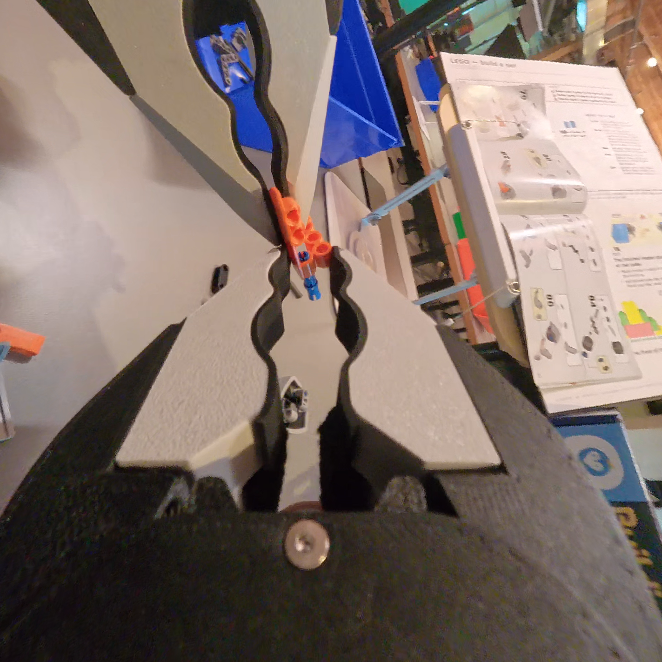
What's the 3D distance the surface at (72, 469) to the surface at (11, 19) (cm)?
25.5 cm.
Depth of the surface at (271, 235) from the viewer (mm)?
132 mm.
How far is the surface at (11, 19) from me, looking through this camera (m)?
0.173 m.
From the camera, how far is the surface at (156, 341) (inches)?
3.4 in.
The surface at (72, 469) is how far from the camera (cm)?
6.3 cm.
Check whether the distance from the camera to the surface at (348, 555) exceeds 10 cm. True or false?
False.
